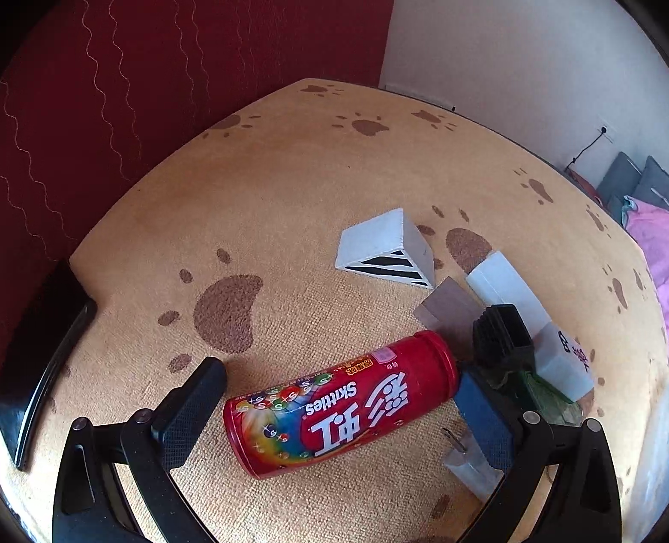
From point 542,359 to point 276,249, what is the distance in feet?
0.505

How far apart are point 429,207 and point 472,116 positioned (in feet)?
4.759

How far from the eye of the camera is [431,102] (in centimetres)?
119.4

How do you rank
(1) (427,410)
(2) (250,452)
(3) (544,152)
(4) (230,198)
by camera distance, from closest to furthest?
(2) (250,452) → (1) (427,410) → (4) (230,198) → (3) (544,152)

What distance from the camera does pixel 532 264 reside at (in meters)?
0.167

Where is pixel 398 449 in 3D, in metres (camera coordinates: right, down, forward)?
(0.028, 0.079, 0.096)

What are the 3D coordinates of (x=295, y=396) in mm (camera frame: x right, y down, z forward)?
(-13, 43, 83)

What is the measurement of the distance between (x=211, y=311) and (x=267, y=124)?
0.210 meters

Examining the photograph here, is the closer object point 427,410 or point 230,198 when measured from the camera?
point 427,410

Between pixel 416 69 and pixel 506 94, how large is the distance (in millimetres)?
507

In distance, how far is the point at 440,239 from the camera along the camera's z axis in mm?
168

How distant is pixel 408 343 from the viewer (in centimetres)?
10.2

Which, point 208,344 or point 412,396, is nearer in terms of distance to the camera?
point 412,396

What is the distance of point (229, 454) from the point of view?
8.7 centimetres

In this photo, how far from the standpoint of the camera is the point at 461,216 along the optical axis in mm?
184

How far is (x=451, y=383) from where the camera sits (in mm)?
91

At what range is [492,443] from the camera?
0.060 m

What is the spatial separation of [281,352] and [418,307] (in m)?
0.070

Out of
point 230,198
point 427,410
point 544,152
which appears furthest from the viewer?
point 544,152

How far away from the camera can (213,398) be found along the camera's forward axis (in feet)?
0.295

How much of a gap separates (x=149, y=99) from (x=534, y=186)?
0.417 m

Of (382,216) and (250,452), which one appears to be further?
(382,216)

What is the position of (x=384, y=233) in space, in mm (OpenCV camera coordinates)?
(26, -20, 135)
